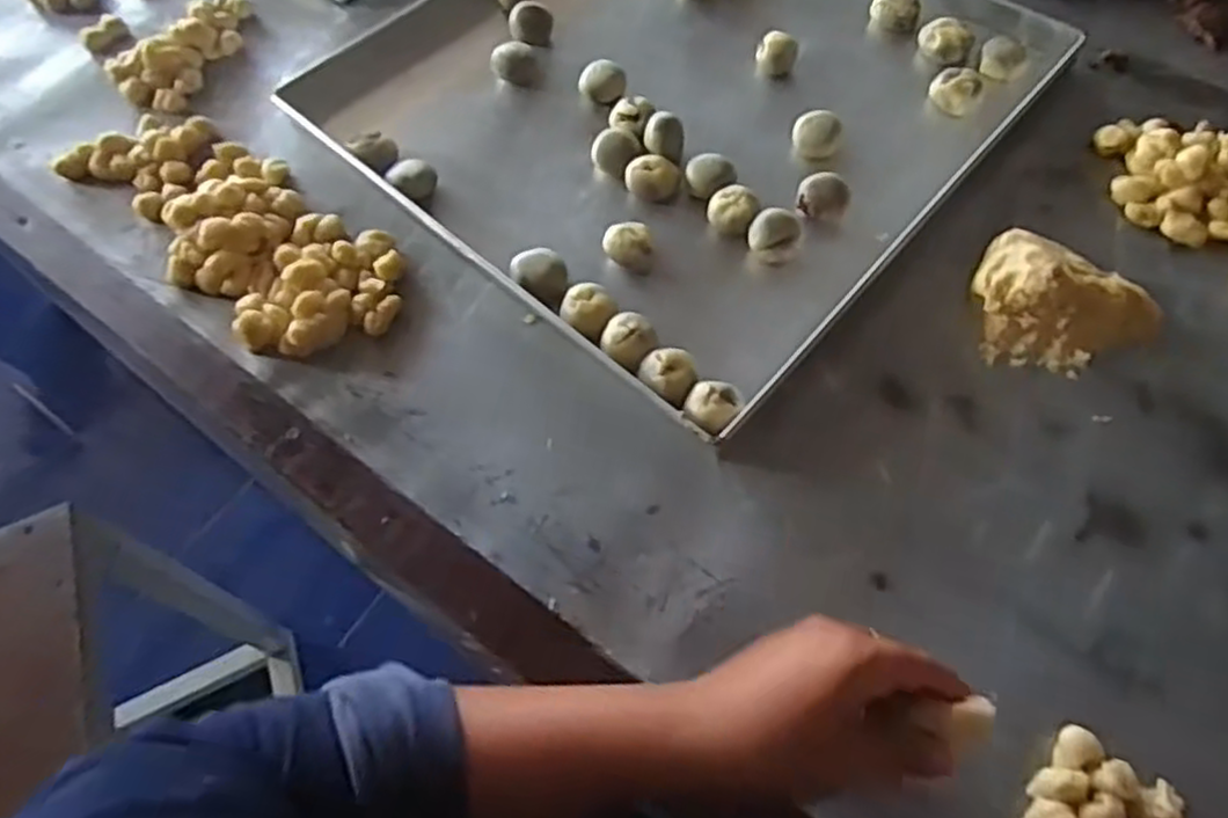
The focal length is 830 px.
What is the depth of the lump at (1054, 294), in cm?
58.1
